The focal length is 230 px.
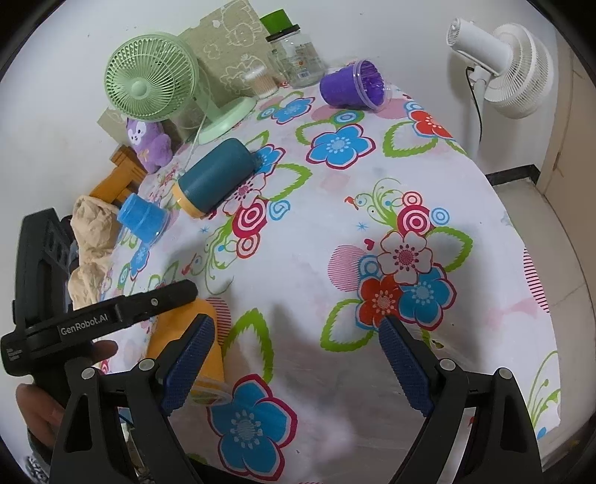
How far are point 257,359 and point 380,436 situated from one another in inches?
4.28

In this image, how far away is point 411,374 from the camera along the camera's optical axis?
7.2 centimetres

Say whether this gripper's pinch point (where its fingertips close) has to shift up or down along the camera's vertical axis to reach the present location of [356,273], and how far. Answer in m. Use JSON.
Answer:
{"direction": "up", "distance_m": 0.023}

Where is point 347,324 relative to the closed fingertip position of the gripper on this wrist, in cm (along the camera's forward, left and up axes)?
(2.0, -3.4, -1.1)

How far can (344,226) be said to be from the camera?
0.188 metres

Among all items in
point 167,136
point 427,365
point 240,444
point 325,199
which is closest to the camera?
point 427,365

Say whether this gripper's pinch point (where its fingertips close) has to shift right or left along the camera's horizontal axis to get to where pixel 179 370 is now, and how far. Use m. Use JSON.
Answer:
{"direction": "left", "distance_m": 0.046}

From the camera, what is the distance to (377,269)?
0.157 meters

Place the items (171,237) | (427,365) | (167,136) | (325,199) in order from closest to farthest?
(427,365)
(325,199)
(171,237)
(167,136)

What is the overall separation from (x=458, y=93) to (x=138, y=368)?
88.0 cm

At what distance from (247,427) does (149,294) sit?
4.93 inches

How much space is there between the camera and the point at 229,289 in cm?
21.2

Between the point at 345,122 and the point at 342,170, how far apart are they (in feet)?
0.320

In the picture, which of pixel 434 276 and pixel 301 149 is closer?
pixel 434 276

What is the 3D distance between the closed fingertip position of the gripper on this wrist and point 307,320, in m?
0.037

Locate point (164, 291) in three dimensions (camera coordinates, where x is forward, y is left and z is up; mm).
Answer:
(145, 95, -26)

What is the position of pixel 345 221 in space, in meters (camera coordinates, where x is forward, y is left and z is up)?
(0.190, -0.041, 0.028)

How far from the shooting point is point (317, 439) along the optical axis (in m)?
0.117

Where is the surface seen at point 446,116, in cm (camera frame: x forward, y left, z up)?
(52.7, -49.3, 45.2)

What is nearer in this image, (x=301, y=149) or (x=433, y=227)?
(x=433, y=227)

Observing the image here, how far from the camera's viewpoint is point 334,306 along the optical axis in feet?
0.525

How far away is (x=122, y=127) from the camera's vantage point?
19.75 inches

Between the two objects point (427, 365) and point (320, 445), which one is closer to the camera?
point (427, 365)

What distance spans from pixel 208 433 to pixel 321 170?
0.936ft

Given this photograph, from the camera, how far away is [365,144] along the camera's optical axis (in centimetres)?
22.5

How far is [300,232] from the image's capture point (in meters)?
0.206

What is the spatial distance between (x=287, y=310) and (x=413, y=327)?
0.309ft
